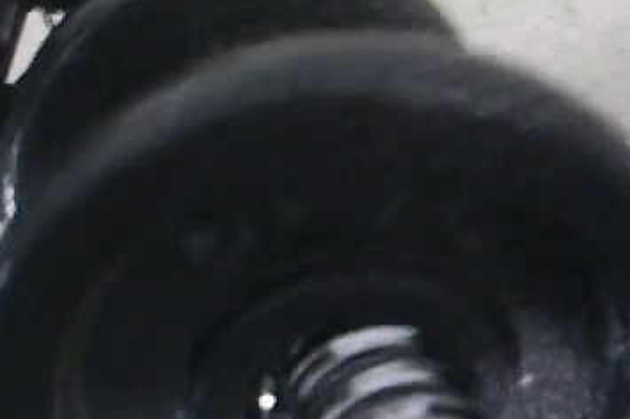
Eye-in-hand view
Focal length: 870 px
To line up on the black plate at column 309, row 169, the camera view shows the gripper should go up.
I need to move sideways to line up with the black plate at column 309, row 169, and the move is 0.1 cm to the left.
